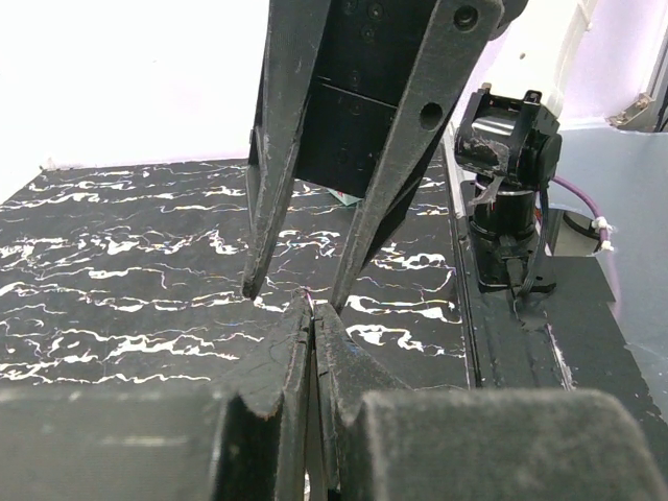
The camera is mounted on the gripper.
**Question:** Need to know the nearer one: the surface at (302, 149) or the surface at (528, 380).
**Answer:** surface at (302, 149)

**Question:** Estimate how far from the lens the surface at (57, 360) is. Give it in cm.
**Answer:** 42.6

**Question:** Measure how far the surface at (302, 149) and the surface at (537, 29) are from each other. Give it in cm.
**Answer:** 32.5

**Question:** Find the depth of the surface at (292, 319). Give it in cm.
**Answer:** 12.1

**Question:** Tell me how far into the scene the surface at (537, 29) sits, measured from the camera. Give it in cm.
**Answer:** 39.6

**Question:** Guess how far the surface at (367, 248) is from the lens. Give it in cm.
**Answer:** 16.0

